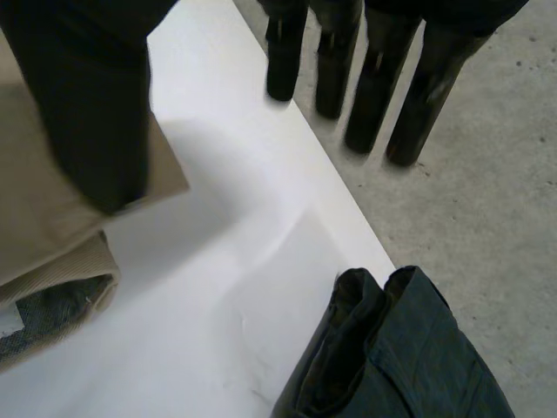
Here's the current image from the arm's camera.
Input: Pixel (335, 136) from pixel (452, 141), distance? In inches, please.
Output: Taking depth into account, pixel (335, 136) and pixel (452, 141) are 6.3 in apart.
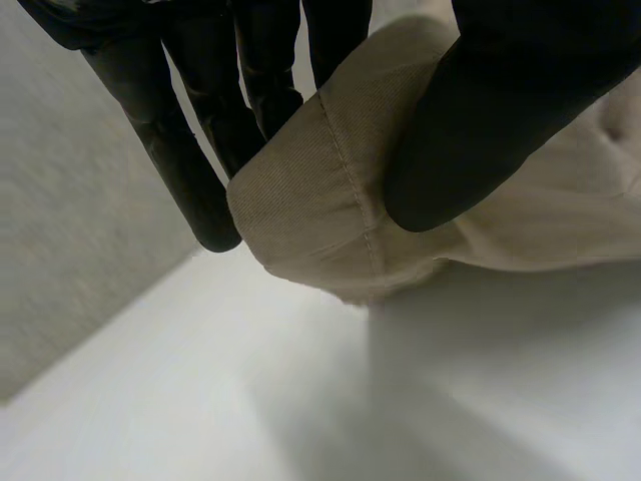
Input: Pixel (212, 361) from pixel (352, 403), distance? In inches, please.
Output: Taking depth into account, pixel (212, 361) and pixel (352, 403) are 7.0 in apart.
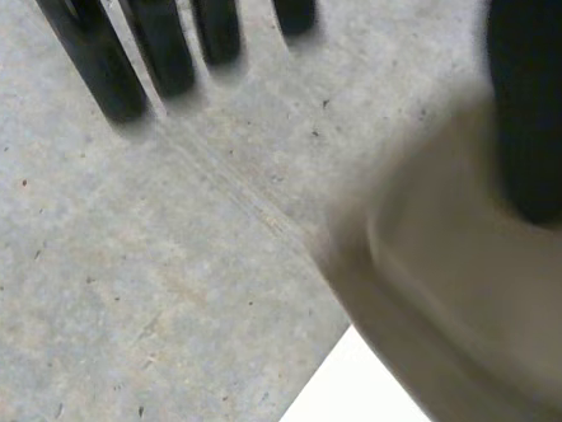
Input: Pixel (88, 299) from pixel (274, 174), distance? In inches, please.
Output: Taking depth into account, pixel (88, 299) and pixel (274, 174) are 8.3 in apart.
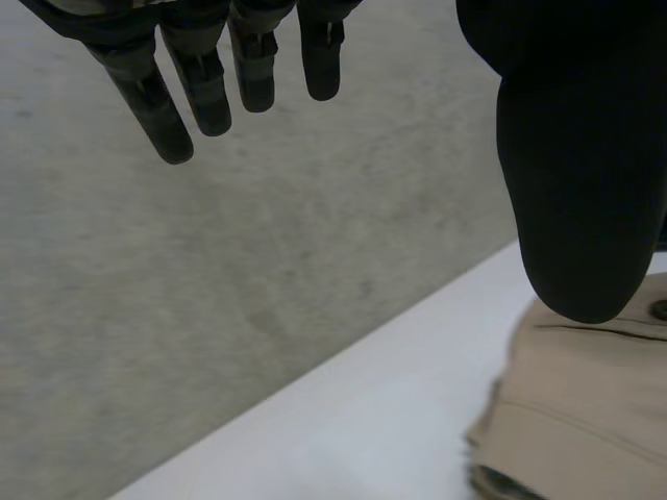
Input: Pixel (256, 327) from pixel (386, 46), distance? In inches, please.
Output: Taking depth into account, pixel (256, 327) and pixel (386, 46) are 22.3 in apart.
